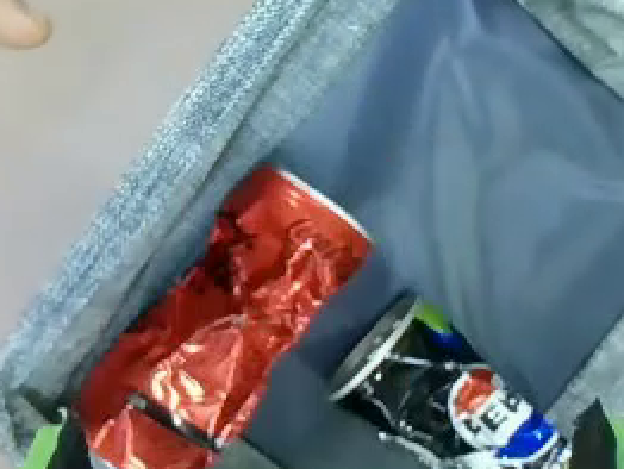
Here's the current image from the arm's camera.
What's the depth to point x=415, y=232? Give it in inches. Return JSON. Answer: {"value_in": 13.3}
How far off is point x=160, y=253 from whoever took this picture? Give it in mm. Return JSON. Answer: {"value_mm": 329}
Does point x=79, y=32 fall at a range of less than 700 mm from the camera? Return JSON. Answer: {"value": true}
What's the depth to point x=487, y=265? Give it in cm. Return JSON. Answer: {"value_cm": 34.1}
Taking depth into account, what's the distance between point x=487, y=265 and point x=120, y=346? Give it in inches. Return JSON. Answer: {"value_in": 5.8}
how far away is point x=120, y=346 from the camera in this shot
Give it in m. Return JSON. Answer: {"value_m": 0.306}
